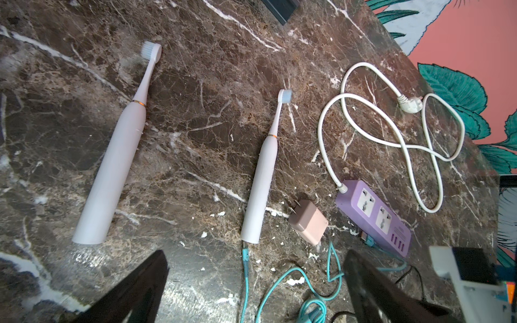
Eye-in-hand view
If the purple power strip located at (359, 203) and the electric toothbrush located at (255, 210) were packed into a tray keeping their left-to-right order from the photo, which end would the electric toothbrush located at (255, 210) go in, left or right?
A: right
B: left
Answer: B
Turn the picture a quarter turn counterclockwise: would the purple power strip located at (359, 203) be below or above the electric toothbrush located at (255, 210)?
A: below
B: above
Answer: B
